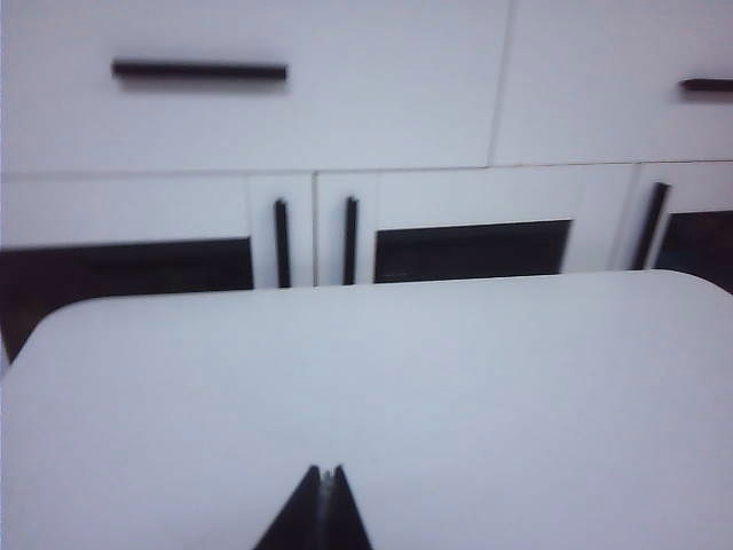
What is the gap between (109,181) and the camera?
1.652 ft

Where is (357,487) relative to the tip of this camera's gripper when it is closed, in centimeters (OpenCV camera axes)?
(-0.2, 9.6, 23.6)

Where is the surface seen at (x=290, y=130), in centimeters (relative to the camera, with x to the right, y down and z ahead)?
(-8.6, -14.7, 52.3)

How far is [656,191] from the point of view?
667 millimetres

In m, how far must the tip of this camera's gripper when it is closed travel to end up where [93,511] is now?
0.280

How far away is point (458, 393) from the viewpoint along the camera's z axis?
419 mm

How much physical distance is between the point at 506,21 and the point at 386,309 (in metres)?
0.315

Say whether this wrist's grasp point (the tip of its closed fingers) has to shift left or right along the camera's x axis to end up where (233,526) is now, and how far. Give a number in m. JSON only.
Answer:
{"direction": "left", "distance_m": 0.073}

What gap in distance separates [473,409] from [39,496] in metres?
0.293

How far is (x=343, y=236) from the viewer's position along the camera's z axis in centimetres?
59.2

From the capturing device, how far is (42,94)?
0.456 metres

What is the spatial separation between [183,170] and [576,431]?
16.68 inches

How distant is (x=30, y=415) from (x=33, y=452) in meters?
0.041

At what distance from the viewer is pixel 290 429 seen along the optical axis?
0.373m

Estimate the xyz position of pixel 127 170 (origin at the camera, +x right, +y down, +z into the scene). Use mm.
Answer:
(-239, -102, 503)

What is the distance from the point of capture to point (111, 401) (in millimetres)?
388

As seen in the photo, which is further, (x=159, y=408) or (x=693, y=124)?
(x=693, y=124)

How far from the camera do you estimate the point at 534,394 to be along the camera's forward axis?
422 mm

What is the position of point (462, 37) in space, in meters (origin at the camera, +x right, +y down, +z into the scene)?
(0.086, -0.239, 0.522)

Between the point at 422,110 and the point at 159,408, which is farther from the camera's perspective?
the point at 422,110

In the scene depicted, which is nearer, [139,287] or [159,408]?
[159,408]

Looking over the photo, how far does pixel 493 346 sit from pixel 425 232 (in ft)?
0.611

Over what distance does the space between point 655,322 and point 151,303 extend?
1.668 ft

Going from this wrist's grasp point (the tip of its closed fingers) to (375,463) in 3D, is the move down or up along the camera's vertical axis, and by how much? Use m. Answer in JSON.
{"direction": "down", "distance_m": 0.088}

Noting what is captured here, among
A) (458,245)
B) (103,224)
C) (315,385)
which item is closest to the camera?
(315,385)

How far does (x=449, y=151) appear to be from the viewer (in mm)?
576

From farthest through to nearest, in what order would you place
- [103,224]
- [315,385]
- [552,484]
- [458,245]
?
1. [458,245]
2. [103,224]
3. [315,385]
4. [552,484]
